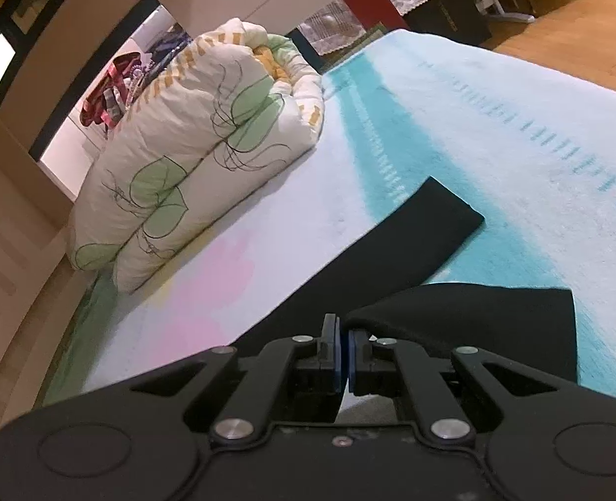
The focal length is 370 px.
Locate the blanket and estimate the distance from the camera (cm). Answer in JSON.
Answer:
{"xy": [557, 166], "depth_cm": 24.2}

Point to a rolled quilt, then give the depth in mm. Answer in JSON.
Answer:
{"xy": [197, 166], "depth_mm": 711}

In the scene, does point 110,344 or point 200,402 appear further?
point 110,344

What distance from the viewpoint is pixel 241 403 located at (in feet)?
0.216

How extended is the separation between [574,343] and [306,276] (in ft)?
0.926

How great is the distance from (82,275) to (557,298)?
4.738ft

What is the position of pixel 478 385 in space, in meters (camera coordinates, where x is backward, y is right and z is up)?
(-0.068, 0.036, -0.029)

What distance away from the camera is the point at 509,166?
0.284m

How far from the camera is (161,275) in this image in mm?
784

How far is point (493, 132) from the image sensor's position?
0.330 metres

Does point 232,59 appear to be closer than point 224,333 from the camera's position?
No

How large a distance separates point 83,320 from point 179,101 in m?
0.893

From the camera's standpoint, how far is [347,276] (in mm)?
342

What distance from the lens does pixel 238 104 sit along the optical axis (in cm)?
62.1

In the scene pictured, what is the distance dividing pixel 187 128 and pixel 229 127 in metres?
0.080

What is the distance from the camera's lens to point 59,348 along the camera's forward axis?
0.973 m

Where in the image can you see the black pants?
[463, 319]

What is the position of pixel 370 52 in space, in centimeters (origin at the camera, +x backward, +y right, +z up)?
(-87.2, 15.7, 52.8)

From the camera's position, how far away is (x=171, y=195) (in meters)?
0.731

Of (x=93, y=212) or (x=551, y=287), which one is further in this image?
(x=93, y=212)
